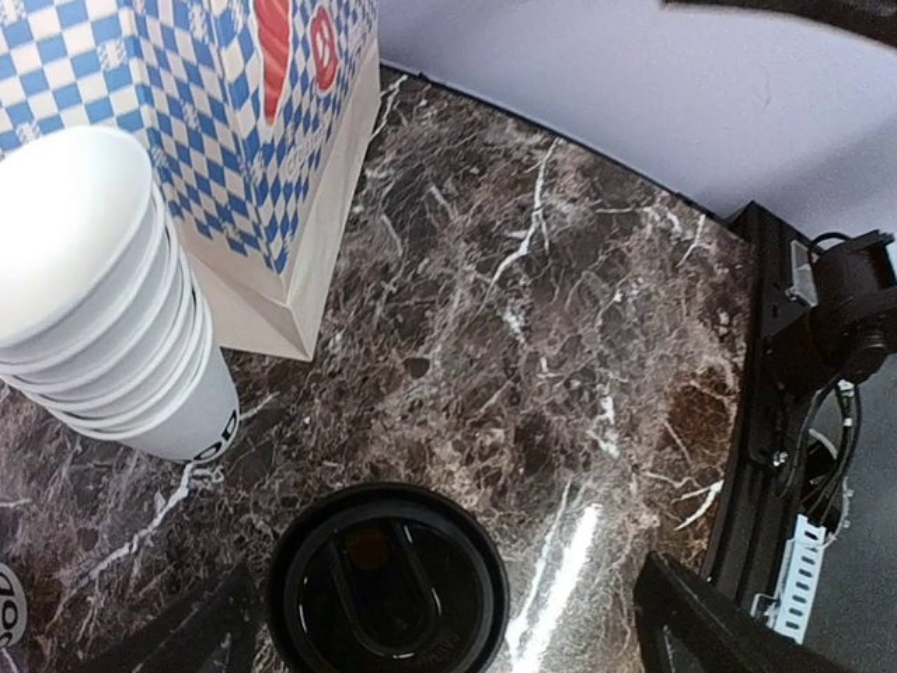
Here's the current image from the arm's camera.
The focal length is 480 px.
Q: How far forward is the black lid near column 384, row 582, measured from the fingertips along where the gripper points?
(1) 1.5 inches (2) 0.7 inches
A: 1
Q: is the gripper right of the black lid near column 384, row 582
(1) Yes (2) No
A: 1
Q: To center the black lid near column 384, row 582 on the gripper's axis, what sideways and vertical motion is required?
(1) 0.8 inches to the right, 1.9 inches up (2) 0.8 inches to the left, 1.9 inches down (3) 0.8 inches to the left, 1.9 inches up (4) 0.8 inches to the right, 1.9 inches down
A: 2
